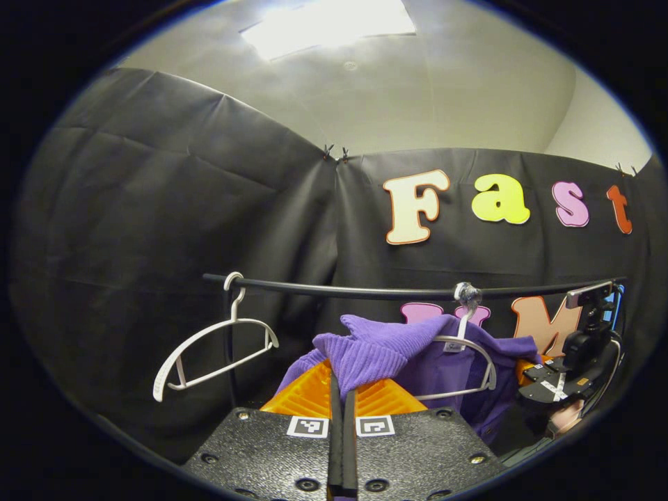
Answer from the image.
Tell which is farther away: the spot at (253, 328) or the spot at (312, 153).

the spot at (312, 153)

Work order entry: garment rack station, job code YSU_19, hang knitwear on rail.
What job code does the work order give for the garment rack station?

The job code is YSU_19.

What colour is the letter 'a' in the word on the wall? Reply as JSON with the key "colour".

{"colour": "yellow-green"}

Work out how far the black rail at (385, 293) is from the camera's viewpoint. Roughly is fine. Spell it out.

thirty centimetres

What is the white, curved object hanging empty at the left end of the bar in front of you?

It is a clothes hanger.

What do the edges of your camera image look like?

The edges are dark and rounded, as in a fisheye view.

Which is more close to camera, the spot at (397, 197) or the spot at (179, 219)?

the spot at (179, 219)

